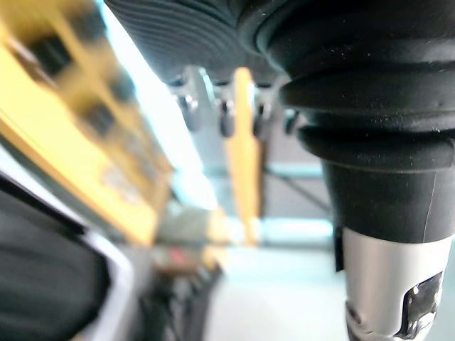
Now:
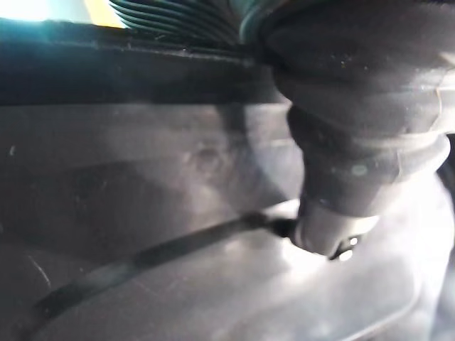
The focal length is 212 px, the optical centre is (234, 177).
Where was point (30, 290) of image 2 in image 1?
out of view
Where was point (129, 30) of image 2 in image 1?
moved
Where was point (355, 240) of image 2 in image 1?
on the gripper
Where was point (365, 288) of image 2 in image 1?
out of view
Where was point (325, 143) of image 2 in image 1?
on the gripper
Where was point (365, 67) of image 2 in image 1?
on the gripper
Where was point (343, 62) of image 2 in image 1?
on the gripper
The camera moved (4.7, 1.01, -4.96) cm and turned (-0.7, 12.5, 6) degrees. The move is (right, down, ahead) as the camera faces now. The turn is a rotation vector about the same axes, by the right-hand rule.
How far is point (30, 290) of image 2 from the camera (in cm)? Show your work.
Match in image 1: out of view, so can't triangulate
Depth by eye ≈ 6.3 cm
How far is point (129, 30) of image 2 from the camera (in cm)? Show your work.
Match in image 1: it moved, so can't triangulate
Depth by eye ≈ 5.6 cm
